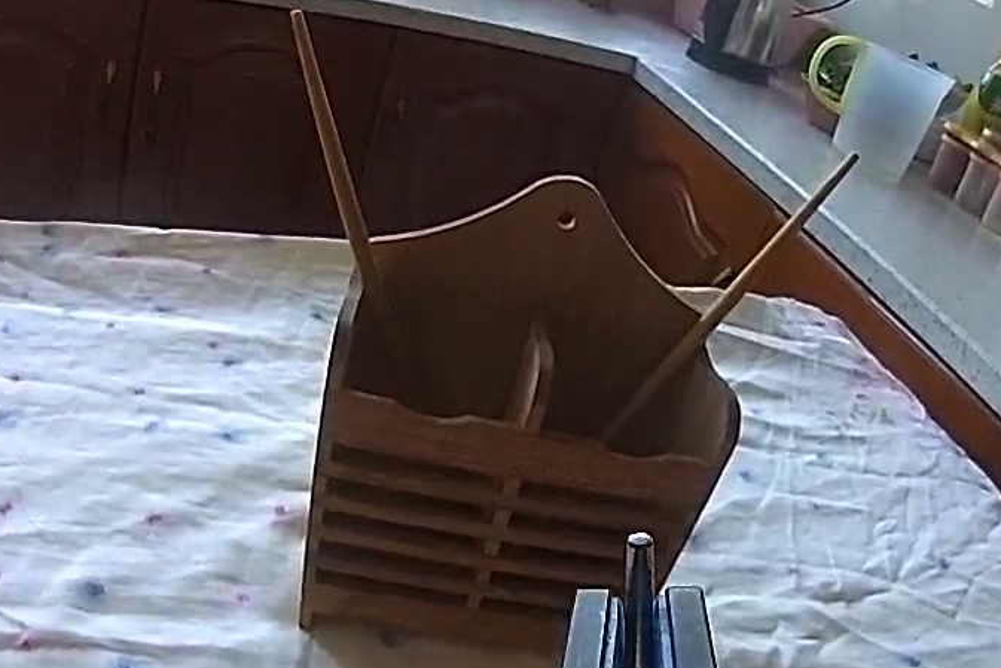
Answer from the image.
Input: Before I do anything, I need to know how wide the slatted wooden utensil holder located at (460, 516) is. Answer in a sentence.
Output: The slatted wooden utensil holder located at (460, 516) has a width of 14.4 centimeters.
